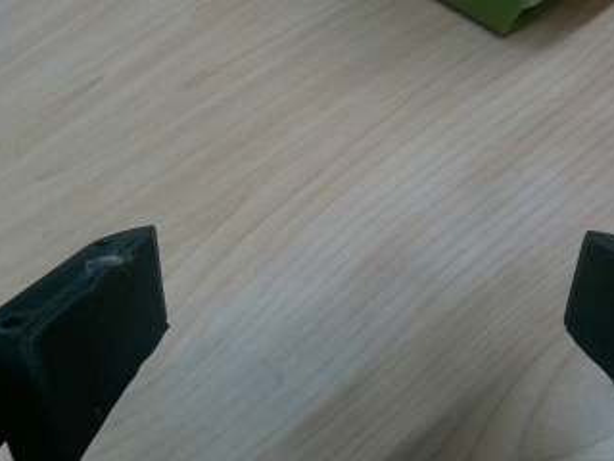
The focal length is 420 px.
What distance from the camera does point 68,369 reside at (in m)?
0.064

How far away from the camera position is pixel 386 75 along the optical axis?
0.195 m

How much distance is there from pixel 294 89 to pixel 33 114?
0.169 meters

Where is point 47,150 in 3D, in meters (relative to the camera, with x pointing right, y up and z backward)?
(-0.145, 0.045, -0.239)

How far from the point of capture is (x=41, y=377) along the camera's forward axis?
0.193ft

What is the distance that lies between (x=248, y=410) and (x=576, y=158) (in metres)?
0.148

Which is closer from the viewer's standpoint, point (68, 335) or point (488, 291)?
point (68, 335)

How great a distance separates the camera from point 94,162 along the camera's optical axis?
0.731ft

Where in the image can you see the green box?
(499, 14)

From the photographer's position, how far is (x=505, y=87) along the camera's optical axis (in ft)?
0.568

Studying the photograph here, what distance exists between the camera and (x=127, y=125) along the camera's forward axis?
230 millimetres

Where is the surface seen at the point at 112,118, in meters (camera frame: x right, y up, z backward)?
(-0.108, 0.063, -0.237)

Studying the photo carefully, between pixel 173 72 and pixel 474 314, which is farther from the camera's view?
pixel 173 72

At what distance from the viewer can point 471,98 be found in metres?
0.175

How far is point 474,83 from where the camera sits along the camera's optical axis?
0.179 m

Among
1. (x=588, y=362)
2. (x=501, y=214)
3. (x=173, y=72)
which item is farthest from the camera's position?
(x=173, y=72)

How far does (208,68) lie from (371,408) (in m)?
0.195

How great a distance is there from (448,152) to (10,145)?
24.8cm
